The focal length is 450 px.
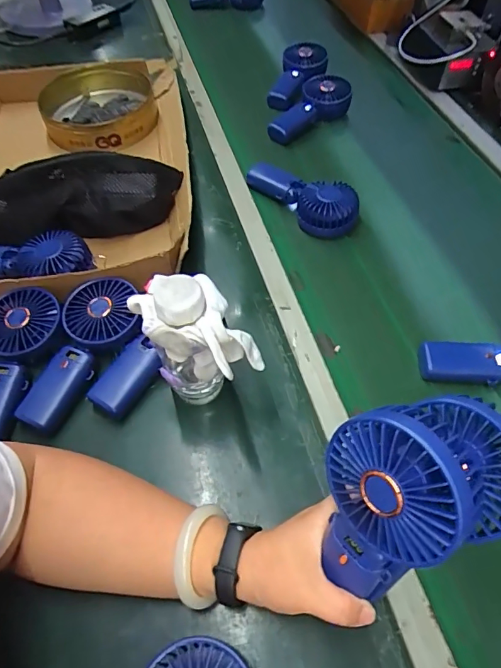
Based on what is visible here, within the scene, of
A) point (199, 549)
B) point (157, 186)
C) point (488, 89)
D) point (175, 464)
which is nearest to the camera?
point (199, 549)

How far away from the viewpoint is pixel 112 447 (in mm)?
454

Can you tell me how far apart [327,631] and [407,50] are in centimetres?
90.0

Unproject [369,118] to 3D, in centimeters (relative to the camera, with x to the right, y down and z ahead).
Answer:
(21.9, -39.5, 82.4)

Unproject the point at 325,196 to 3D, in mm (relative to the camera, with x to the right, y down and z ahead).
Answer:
(106, -193, 630)

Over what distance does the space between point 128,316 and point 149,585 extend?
272mm

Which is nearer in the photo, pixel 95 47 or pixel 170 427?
pixel 170 427

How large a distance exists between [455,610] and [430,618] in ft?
0.368

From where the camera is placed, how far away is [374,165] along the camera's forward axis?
0.792 metres

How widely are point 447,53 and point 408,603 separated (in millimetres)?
862

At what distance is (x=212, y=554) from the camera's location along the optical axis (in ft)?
1.122

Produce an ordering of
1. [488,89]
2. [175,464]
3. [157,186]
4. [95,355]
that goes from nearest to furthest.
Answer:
[175,464]
[95,355]
[157,186]
[488,89]

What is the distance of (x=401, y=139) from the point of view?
0.807 meters

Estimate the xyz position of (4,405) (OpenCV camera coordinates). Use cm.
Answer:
(-25.9, 7.5, 47.4)

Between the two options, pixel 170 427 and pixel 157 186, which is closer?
pixel 170 427

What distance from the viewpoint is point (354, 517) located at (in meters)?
0.283

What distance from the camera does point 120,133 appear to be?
27.62 inches

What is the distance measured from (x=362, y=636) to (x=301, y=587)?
10.7cm

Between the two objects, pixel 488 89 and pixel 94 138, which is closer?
pixel 94 138

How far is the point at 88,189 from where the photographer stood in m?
0.576

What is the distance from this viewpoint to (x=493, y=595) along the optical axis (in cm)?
45.1

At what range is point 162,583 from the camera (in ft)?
1.156

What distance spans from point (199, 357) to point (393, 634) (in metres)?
0.277
